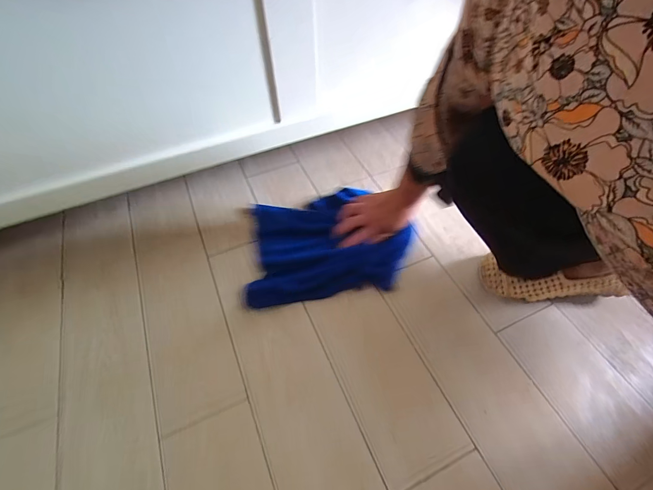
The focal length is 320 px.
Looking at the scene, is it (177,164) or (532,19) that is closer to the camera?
(532,19)

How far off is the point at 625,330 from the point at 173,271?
0.72 meters

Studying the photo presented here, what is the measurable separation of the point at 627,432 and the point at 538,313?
170 mm

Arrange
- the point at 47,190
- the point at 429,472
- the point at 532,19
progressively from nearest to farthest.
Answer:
the point at 532,19
the point at 429,472
the point at 47,190

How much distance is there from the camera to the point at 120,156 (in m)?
0.46

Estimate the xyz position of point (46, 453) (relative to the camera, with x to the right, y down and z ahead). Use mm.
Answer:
(-353, 263, 406)

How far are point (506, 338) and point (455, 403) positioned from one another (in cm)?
12.6

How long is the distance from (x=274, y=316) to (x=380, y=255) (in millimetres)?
201

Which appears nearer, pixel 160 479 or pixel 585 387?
pixel 160 479

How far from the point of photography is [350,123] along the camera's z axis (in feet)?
1.94

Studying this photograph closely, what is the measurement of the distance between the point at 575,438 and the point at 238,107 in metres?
0.64

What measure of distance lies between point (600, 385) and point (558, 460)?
12.8 cm

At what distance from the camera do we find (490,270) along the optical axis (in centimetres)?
51.4

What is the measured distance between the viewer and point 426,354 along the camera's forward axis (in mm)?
485

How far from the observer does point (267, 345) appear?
49.0 cm

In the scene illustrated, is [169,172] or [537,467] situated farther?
[169,172]

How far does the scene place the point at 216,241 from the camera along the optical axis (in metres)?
0.59

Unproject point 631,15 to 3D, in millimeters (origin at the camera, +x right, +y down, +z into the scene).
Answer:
(129, -97, 136)

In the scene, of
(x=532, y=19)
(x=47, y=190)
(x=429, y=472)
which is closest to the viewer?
(x=532, y=19)

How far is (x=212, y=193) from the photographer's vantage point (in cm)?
64.9

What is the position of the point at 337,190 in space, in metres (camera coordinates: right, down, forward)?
(0.023, -0.112, 0.658)

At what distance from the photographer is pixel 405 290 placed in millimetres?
530

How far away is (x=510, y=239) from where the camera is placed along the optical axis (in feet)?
1.60
